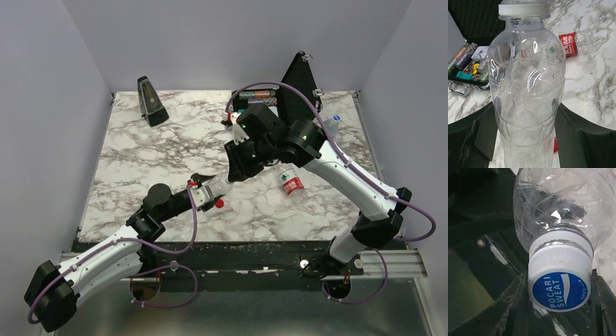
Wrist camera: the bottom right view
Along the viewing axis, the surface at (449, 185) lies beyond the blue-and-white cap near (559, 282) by 8.4 centimeters.
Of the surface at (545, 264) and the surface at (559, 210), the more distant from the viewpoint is the surface at (559, 210).
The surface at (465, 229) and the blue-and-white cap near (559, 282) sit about 9.9 centimeters from each other.
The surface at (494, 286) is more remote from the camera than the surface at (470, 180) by 28.0 centimeters.
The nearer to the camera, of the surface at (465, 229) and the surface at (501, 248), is the surface at (465, 229).
